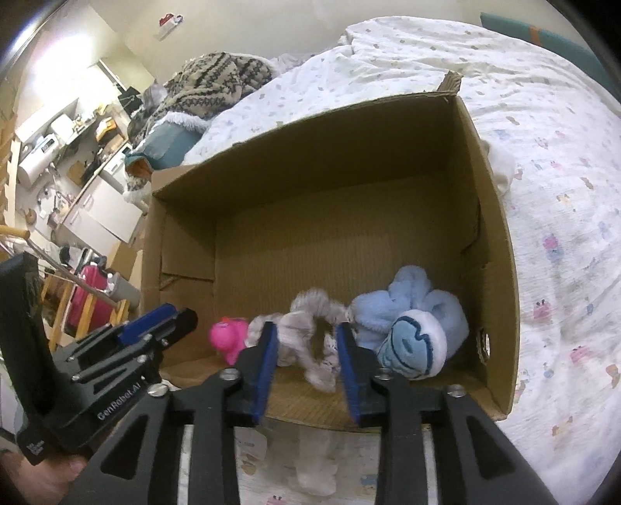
Question: Work out how far the pink toy at (229, 338) is from the camera's viewpoint.
Answer: Depth: 205 mm.

Question: Work out how far the box at (497, 241) is from the camera's viewpoint.
Answer: Depth: 92 mm.

Question: Work out how far the spot at pixel (316, 167) is from the camera's viewpoint.
Answer: Depth: 188 mm.

Question: Work out how far the blue plush at (411, 326) is from the camera's viewpoint.
Answer: Depth: 126 mm.

Question: Work out how far the spot at pixel (205, 80) is from the camera's viewpoint.
Answer: Depth: 571 mm.

Question: Work out how far the spot at pixel (277, 438) is from the camera's viewpoint.
Answer: Depth: 180 mm.

